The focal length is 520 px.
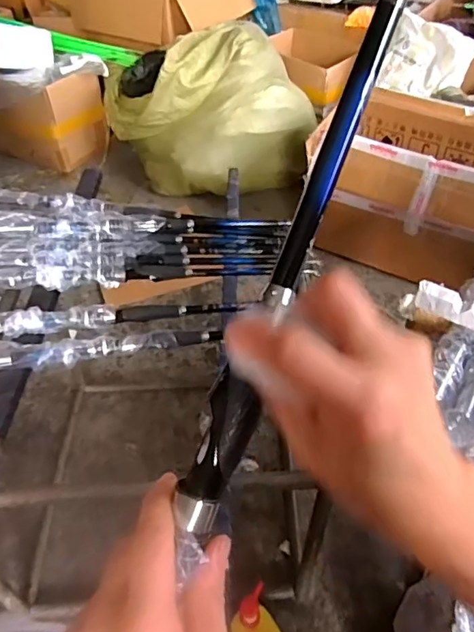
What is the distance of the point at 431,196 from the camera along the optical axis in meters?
1.412

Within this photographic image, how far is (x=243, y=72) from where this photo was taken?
5.780ft

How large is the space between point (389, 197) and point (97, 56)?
1293 millimetres

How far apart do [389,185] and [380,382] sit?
1.394 m

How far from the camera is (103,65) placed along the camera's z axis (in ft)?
6.497

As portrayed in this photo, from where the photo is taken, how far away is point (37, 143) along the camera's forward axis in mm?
1989

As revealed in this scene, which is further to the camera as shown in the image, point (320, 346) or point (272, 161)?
point (272, 161)

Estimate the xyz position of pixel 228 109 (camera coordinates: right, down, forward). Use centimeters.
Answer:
(-2.8, -73.4, 180.9)

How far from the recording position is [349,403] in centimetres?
21.0

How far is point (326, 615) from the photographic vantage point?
1.036 m

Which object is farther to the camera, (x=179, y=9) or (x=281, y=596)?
(x=179, y=9)

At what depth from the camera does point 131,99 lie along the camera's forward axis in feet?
6.069

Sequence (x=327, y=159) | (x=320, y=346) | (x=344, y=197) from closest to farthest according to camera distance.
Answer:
(x=320, y=346) → (x=327, y=159) → (x=344, y=197)

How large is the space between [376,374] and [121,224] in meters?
0.833

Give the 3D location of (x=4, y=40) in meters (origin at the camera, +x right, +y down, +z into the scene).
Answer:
(-0.842, -1.002, 1.892)

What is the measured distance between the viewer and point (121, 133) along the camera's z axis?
199.0 centimetres

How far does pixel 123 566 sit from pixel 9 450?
44.17 inches

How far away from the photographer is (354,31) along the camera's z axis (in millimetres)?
2164

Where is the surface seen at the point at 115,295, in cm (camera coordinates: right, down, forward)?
(-37.3, -6.7, 163.6)

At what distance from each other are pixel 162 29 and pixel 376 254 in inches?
51.86

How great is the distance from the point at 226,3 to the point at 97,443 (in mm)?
1824

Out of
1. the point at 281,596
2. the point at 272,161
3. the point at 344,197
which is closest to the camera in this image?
the point at 281,596

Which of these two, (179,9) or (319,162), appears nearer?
(319,162)
